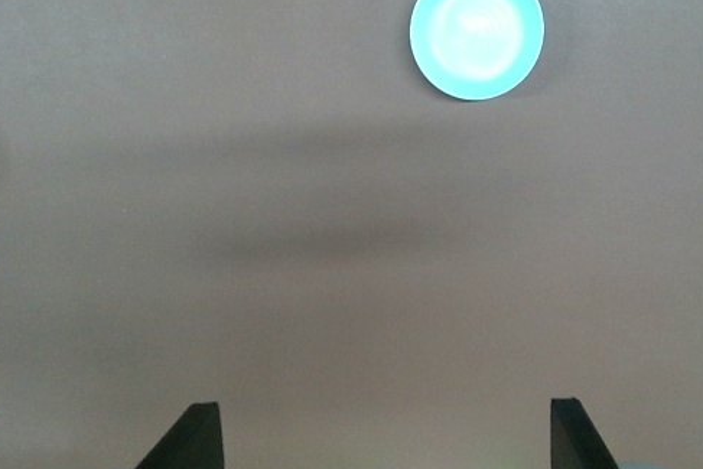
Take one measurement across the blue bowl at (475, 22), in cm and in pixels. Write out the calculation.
Real size ≈ 12.3 cm
Edges: (410, 31), (543, 31)
Size in the image = 543 − 410 = 133 px
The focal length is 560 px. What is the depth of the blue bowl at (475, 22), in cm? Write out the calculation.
Distance from the camera = focal length × real size / size in the image = 560 × 12.3 / 133 = 51.8 cm
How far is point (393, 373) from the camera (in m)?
0.650
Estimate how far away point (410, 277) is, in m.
0.615
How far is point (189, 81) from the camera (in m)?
0.571
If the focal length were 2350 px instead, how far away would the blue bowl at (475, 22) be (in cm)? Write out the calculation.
Distance from the camera = focal length × real size / size in the image = 2350 × 12.3 / 133 = 217.3 cm
